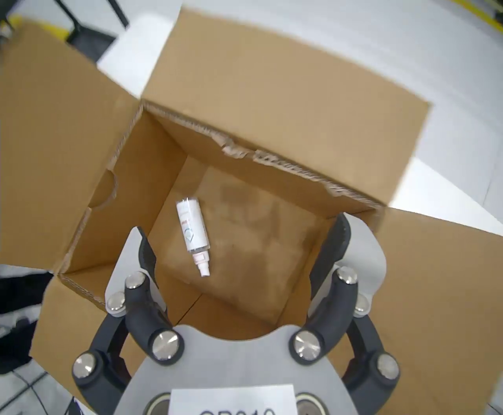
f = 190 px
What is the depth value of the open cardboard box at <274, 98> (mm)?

205 mm

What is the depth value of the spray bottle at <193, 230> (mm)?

315 mm

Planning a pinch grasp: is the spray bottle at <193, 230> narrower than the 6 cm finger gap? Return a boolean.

true

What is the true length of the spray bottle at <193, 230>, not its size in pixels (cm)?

13.7 cm

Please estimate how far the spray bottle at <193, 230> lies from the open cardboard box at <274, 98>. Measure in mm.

229 mm

